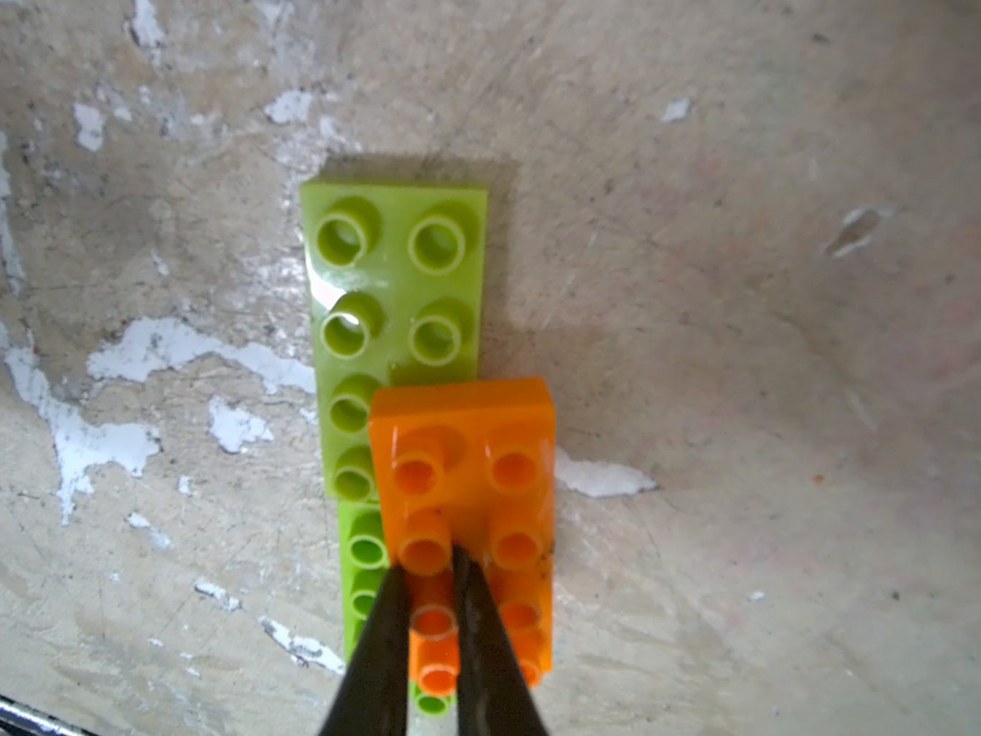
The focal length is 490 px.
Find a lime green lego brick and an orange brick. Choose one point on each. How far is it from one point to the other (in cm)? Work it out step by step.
Lime green lego brick: at (395, 241), depth ~ 8.3 cm
Orange brick: at (462, 440), depth ~ 8.5 cm
Difference in the image plane ~ 3.4 cm
Depth difference = 8.5 - 8.3 = 0.2 cm
Distance = sqrt(difference in the image plane**2 + depth difference**2) = sqrt(3.4**2 + 0.2**2) = 3.4 cm
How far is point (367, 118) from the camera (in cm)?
8.6
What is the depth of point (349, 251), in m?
0.09
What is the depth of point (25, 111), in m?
0.09
